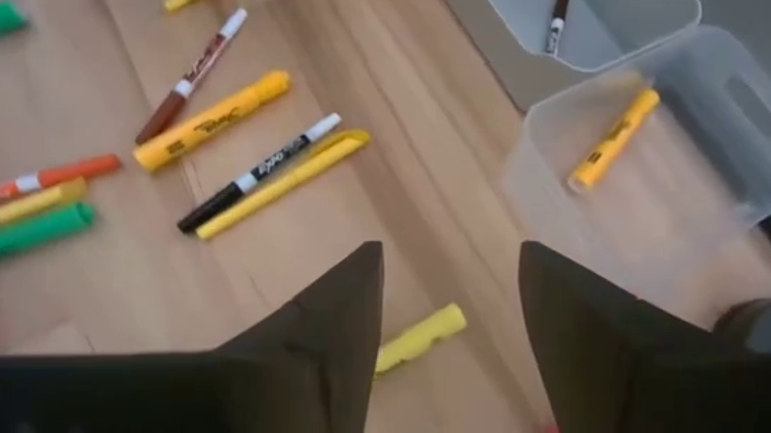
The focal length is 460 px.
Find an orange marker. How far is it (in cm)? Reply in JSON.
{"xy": [90, 167], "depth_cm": 30.7}
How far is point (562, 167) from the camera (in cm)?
36.4
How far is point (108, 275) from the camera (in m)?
0.292
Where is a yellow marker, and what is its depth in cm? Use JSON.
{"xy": [589, 173], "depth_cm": 34.4}
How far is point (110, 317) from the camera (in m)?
0.283
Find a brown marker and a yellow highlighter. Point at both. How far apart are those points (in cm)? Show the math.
Brown marker: at (171, 105), depth ≈ 33.1 cm
Yellow highlighter: at (168, 146), depth ≈ 31.2 cm
Difference across the image ≈ 3.2 cm
Depth difference = 33.1 - 31.2 = 1.9 cm
Distance = √(difference across the image² + depth difference²) = √(3.2² + 1.9²) = 3.7 cm
